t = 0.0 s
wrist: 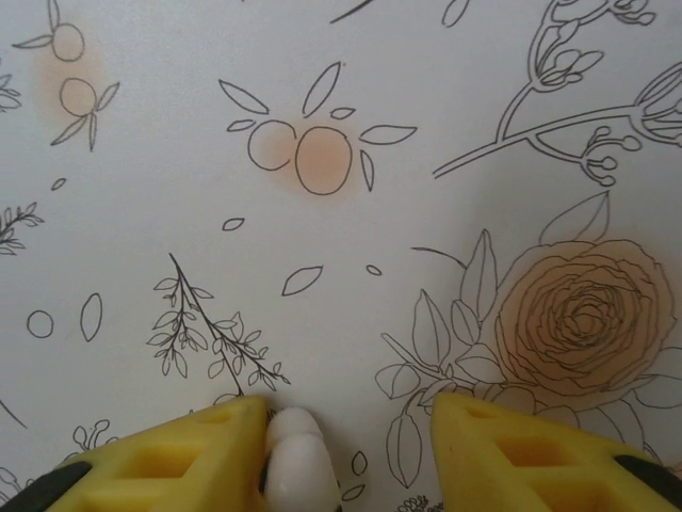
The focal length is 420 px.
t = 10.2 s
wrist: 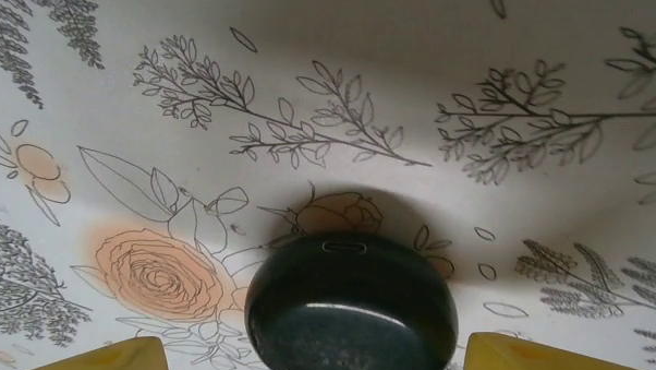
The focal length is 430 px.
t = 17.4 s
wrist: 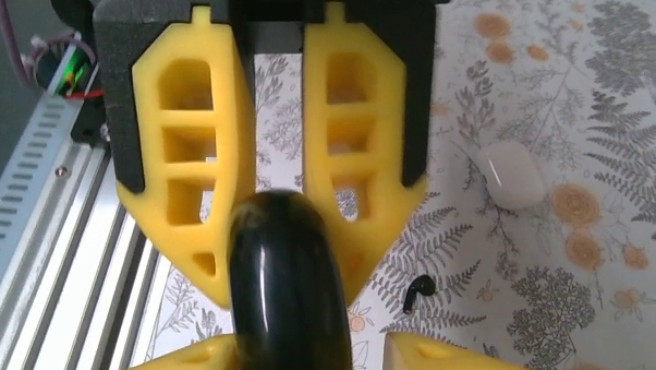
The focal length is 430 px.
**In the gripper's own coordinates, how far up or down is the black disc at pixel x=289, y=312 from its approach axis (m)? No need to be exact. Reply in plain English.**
About 0.02 m up.

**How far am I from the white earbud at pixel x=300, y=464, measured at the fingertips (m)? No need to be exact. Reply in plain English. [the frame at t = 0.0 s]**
0.02 m in a straight line.

